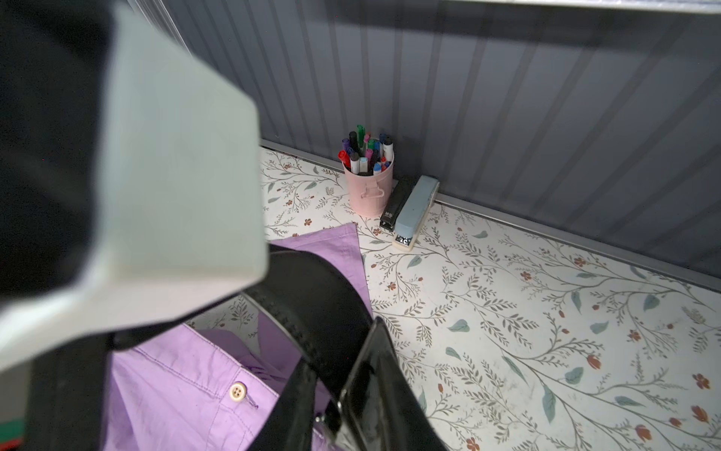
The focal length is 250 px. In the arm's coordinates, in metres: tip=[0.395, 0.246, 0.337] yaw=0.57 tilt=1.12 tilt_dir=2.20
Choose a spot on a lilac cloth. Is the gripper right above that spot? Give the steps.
Lilac cloth: at (171, 389)
Going straight down, the gripper lands at: (375, 410)
Offset right in the image ≈ -0.189 m
Offset up in the image ≈ 0.009 m
Image right, in the arm's axes = (cos(yaw), sin(yaw)) = (cos(0.57), sin(0.57)) = (0.842, 0.540)
Image up, in the arm's axes = (-sin(yaw), cos(yaw)) = (-0.540, 0.842)
Move = offset right × image right + offset up × image up = -0.189 × (0.842, 0.540) + 0.009 × (-0.540, 0.842) = (-0.164, -0.094) m
New position = tip + move = (0.395, 0.246) + (-0.164, -0.094) = (0.231, 0.152) m
Distance to move = √((-0.164)² + (-0.094)²) = 0.189 m
Lined up (within 0.02 m)? 0.189 ≥ 0.02, so no
